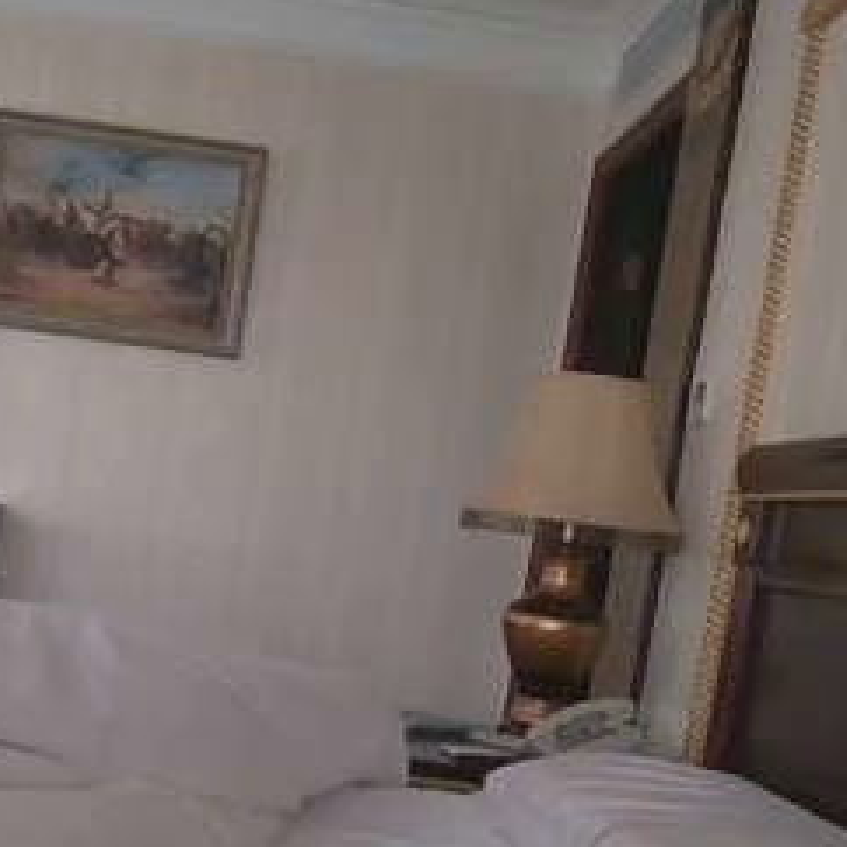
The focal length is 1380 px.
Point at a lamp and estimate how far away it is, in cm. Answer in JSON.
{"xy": [575, 467], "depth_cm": 254.3}
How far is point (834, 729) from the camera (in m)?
1.835
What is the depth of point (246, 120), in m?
3.832
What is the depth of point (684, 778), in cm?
186.4
